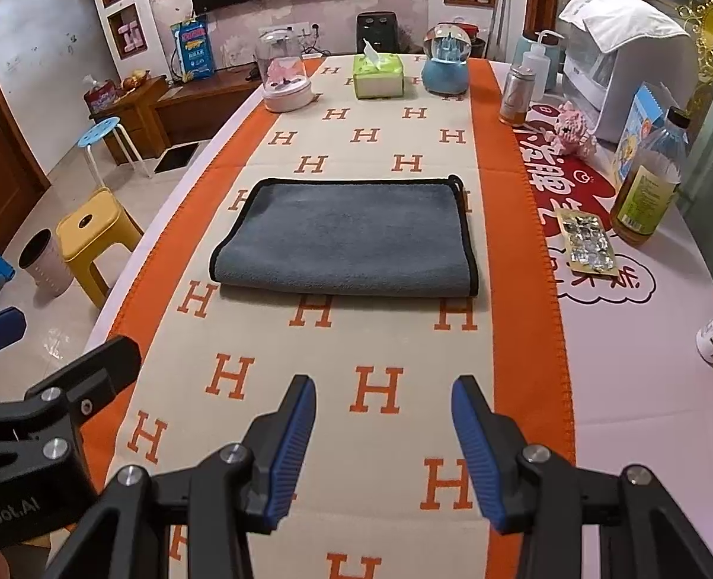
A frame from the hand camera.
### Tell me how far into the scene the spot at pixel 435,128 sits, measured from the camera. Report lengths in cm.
Around 58.1 centimeters

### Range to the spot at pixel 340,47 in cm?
Around 189.4 centimeters

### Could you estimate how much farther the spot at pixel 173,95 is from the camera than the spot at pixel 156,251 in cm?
Around 147.3 centimeters

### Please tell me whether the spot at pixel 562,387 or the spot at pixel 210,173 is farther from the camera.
The spot at pixel 210,173

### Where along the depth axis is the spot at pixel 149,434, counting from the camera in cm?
Around 31.3 centimeters

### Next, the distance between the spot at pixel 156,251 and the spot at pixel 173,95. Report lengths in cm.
Around 213.8 centimeters

